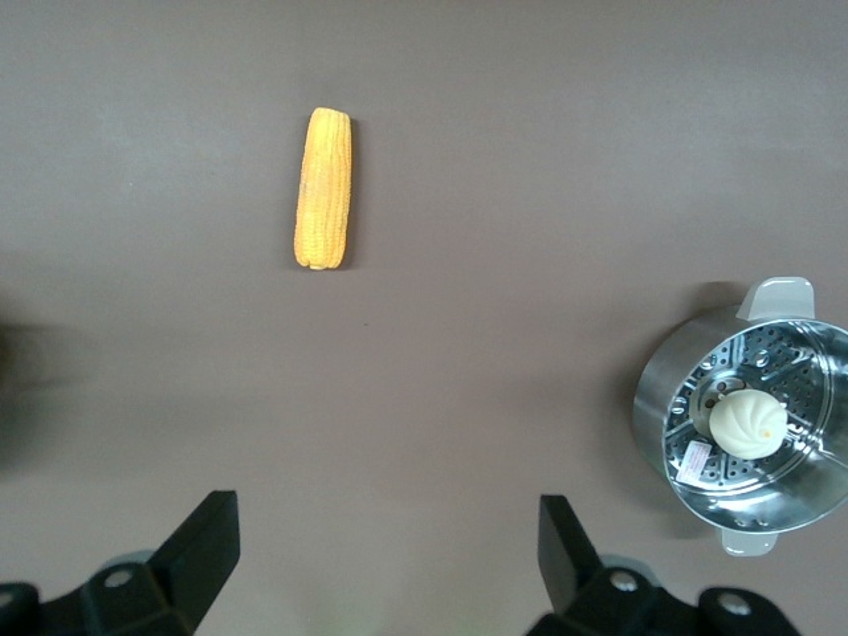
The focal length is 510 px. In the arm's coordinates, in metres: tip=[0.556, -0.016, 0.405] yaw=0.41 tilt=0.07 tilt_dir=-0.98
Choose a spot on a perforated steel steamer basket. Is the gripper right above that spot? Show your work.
Perforated steel steamer basket: pixel (661, 412)
Where the gripper would land: (408, 305)
Error right in the image ≈ 0.260 m
Error up in the image ≈ -0.104 m
Image right, in the arm's axes = (cos(yaw), sin(yaw)) = (cos(0.41), sin(0.41)) = (0.917, 0.399)
Image up, in the arm's axes = (-sin(yaw), cos(yaw)) = (-0.399, 0.917)
Move = error right × image right + error up × image up = 0.260 × (0.917, 0.399) + (-0.104) × (-0.399, 0.917) = (0.280, 0.008) m
New position = tip + move = (0.556, -0.016) + (0.280, 0.008) = (0.836, -0.008) m
Length of the move = √(0.280² + 0.008²) = 0.280 m
Lined up (within 0.02 m)? 0.280 ≥ 0.02, so no
